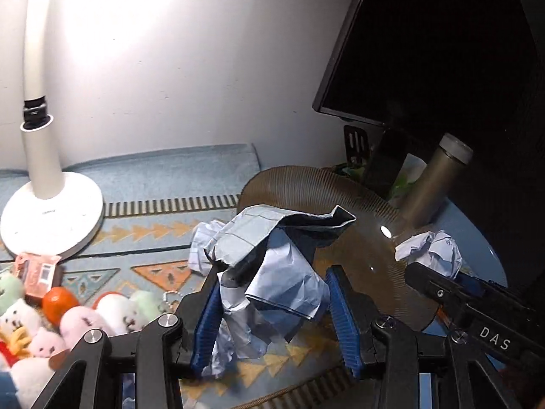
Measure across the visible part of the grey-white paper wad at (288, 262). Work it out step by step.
Actual size ~ 5.4 cm
Edges: (272, 206), (304, 319)
Size in the image = sqrt((304 - 272)**2 + (319 - 206)**2) = 117 px
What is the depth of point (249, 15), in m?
0.294
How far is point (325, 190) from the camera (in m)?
0.401
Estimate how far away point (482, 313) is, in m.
0.096
